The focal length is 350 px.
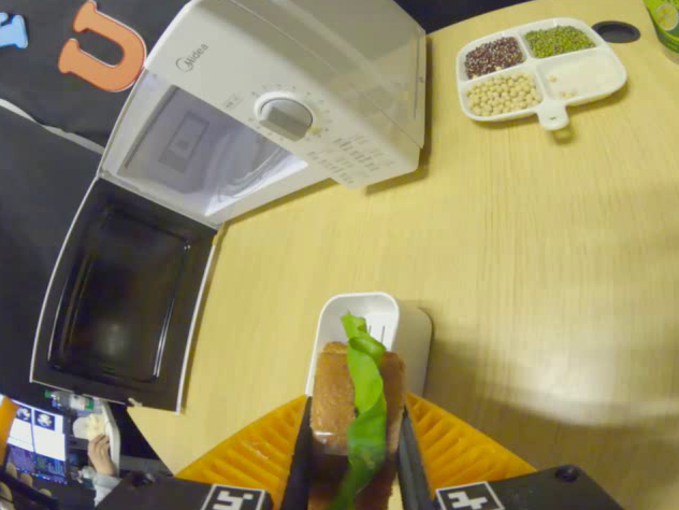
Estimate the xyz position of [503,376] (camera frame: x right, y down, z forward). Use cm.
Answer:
(10.2, 8.5, 18.5)

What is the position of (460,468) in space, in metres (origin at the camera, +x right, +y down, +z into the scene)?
(0.035, 0.070, 0.078)

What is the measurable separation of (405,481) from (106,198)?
1.735 ft

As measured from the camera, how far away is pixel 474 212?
252mm

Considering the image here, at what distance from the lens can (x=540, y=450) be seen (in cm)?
14.4

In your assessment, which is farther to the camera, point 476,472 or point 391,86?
point 391,86

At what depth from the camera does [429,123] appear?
1.054ft

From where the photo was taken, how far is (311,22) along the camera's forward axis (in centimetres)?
19.6

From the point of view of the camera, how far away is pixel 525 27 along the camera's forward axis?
23.7 centimetres

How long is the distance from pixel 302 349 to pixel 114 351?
313mm

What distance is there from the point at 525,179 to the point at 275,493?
263mm

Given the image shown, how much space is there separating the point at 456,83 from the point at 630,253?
266mm

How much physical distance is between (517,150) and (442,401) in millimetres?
226

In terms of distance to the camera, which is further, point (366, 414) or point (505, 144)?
point (505, 144)

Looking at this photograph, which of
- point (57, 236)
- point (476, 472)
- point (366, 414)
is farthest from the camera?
point (57, 236)

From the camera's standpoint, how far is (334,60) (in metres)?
0.21

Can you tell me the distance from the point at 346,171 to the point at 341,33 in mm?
140

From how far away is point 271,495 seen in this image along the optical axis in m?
0.07

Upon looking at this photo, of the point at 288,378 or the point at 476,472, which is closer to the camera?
the point at 476,472

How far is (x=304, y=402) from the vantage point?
12.9cm

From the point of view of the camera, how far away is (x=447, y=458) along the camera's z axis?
0.08m

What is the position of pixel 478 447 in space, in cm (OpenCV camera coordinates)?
(4.5, 7.0, 8.9)

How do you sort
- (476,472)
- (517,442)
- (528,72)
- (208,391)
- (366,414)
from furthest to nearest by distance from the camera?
(208,391)
(528,72)
(517,442)
(366,414)
(476,472)
